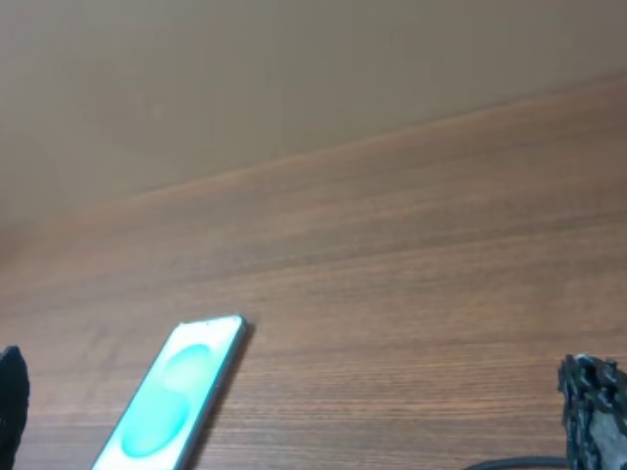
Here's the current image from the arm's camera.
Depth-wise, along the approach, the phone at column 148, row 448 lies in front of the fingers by 17.1 cm.
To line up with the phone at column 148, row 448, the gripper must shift left.
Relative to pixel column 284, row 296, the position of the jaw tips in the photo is lower.
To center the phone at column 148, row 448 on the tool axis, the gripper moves 9.3 cm left and 22.5 cm down.
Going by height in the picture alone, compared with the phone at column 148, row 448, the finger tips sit higher.
